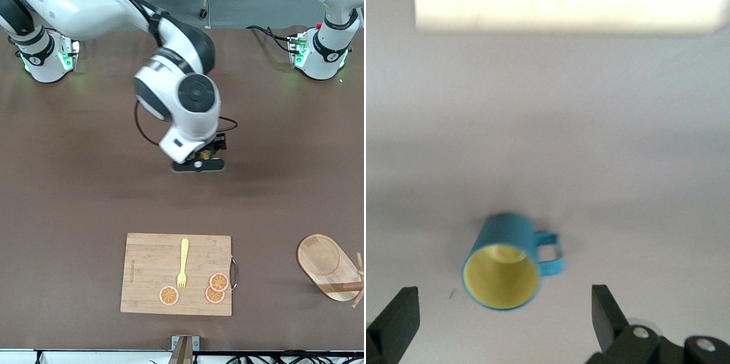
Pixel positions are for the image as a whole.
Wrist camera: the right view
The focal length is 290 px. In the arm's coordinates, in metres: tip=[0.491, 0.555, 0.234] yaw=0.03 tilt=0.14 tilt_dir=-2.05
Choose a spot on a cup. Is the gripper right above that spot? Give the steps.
Cup: at (504, 263)
Going straight down, the gripper lands at: (527, 186)
Offset right in the picture ≈ -0.028 m
Offset up in the picture ≈ -0.096 m
Picture right, in the arm's axes = (cos(yaw), sin(yaw)) = (cos(0.03), sin(0.03)) = (1.000, 0.030)
Picture up, in the arm's axes = (-sin(yaw), cos(yaw)) = (-0.030, 1.000)
Move = offset right · picture right + offset up · picture up = -0.028 · (1.000, 0.030) + (-0.096) · (-0.030, 1.000) = (-0.025, -0.097) m
New position = tip + move = (0.491, 0.555) + (-0.025, -0.097) = (0.466, 0.458) m
Length of the move = √((-0.025)² + (-0.097)²) = 0.100 m
Lined up (within 0.02 m)? 0.100 ≥ 0.02, so no
